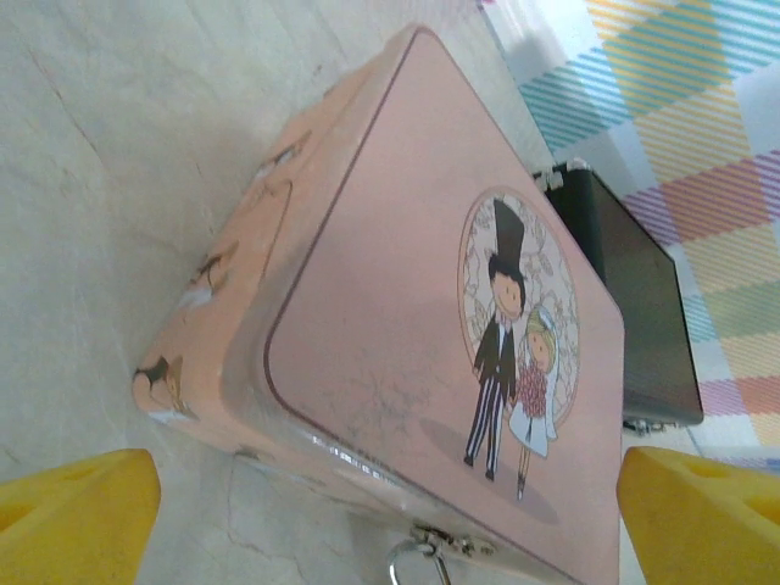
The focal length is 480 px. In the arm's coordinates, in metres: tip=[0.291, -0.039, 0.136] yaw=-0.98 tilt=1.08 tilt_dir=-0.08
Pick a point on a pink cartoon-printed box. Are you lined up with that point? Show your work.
Pink cartoon-printed box: at (394, 332)
Where the gripper would land if lowered vertically: (128, 463)
Error right in the picture ≈ 0.035 m
Error up in the picture ≈ 0.038 m
Picture right, in the arm's axes = (cos(yaw), sin(yaw)) = (cos(-0.98), sin(-0.98)) = (0.557, -0.830)
Picture up, in the arm's axes = (-sin(yaw), cos(yaw)) = (0.830, 0.557)
Move = error right × picture right + error up × picture up = 0.035 × (0.557, -0.830) + 0.038 × (0.830, 0.557) = (0.051, -0.008) m
Target = tip + move = (0.291, -0.039) + (0.051, -0.008) = (0.342, -0.047) m
Length of the move = √(0.051² + (-0.008)²) = 0.052 m
Lined up (within 0.02 m)? 0.052 ≥ 0.02, so no
